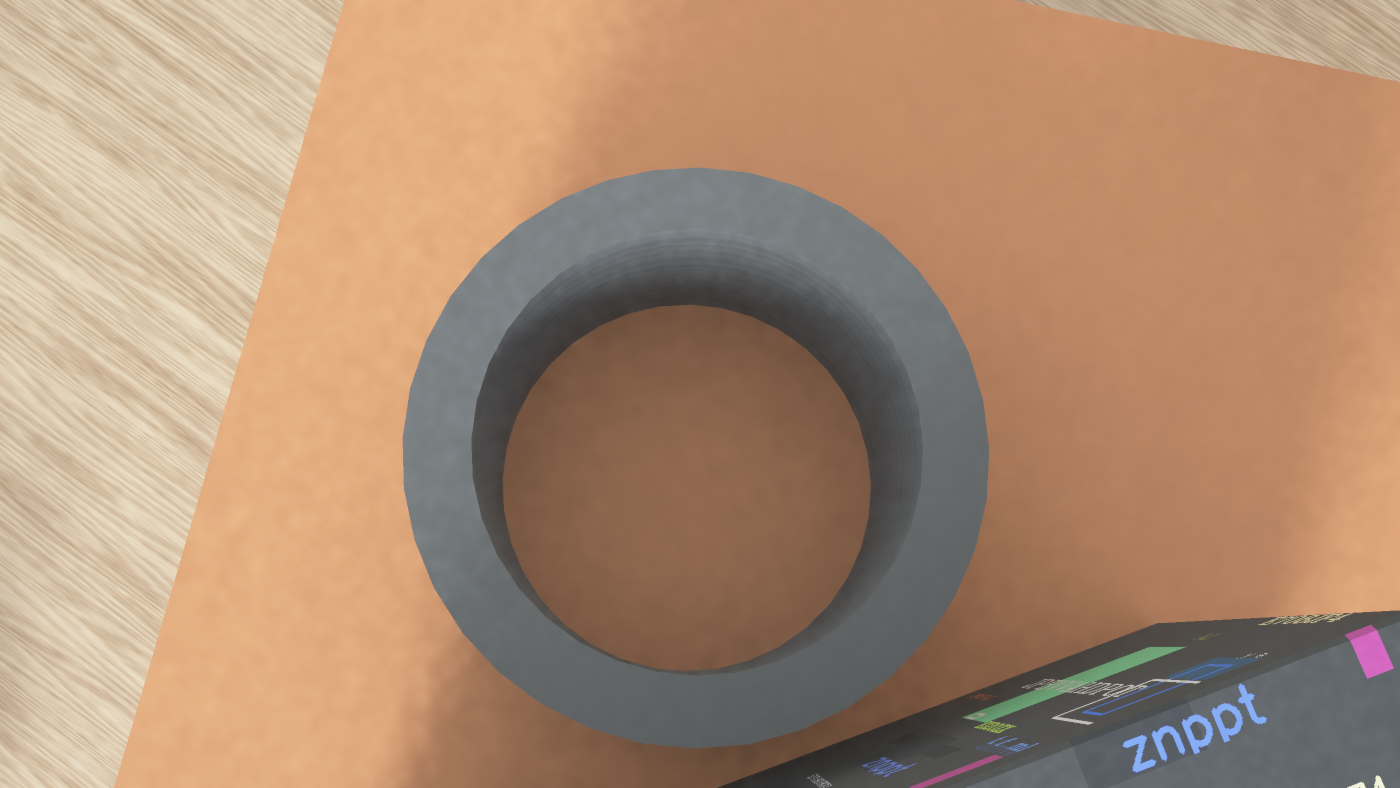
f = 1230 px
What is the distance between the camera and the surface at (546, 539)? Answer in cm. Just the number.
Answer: 24.9
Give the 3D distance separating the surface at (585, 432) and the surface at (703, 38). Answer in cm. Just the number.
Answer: 9.3
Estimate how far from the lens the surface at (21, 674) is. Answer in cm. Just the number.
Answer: 67.2
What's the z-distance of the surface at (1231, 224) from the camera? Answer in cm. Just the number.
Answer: 27.1
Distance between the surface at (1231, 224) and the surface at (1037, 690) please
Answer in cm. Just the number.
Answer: 11.9
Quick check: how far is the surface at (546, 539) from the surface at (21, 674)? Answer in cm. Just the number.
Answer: 55.6
